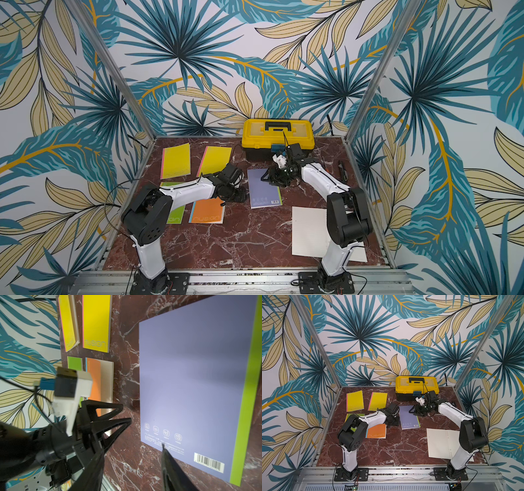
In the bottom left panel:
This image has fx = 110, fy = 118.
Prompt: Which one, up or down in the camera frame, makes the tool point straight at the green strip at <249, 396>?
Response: Up

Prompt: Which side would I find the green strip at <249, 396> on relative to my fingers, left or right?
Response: Right

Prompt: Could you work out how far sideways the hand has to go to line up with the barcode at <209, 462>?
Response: Right 11.2 centimeters

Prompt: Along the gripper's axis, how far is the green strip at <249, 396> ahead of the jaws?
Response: 4.5 centimeters

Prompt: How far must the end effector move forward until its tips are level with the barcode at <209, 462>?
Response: 3.9 centimeters

